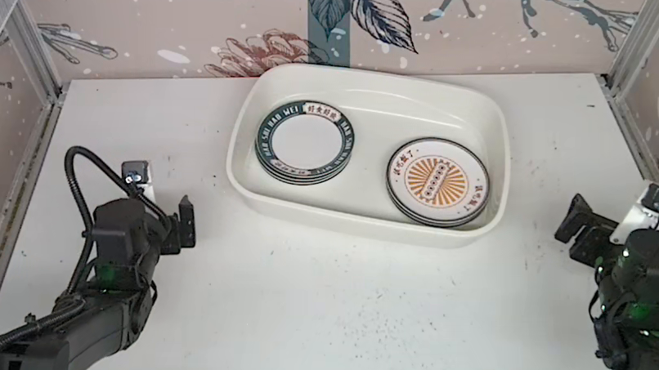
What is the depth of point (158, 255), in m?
0.802
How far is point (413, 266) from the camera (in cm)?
96.5
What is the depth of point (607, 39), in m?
1.205
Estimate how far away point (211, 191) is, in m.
1.077
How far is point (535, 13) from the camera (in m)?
1.160
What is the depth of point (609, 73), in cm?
125.7
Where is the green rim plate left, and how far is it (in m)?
(306, 141), 1.106 m
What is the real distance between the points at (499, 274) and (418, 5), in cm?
52.0
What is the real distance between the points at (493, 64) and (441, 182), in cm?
34.9
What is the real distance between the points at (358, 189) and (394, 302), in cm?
21.3
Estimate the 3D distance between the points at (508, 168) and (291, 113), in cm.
40.9
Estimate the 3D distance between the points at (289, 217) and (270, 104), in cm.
29.4
